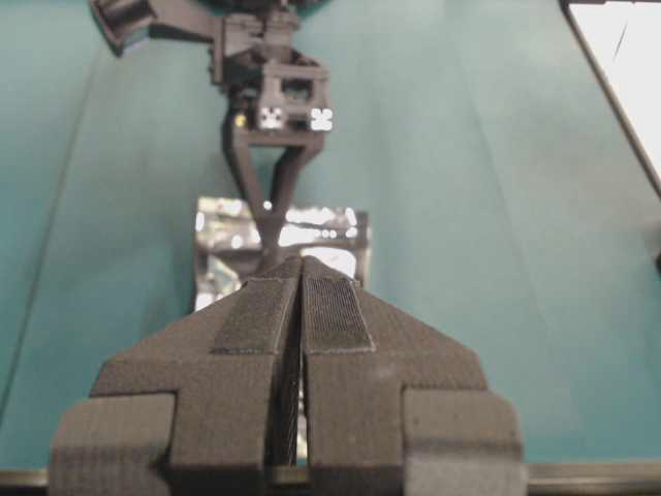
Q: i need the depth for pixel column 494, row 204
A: Roughly 473 mm.
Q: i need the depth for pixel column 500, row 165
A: Roughly 500 mm.
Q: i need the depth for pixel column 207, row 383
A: Roughly 86 mm.
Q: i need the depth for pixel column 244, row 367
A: Roughly 88 mm.
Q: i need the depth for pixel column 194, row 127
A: Roughly 509 mm.
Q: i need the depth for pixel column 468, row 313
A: Roughly 409 mm.
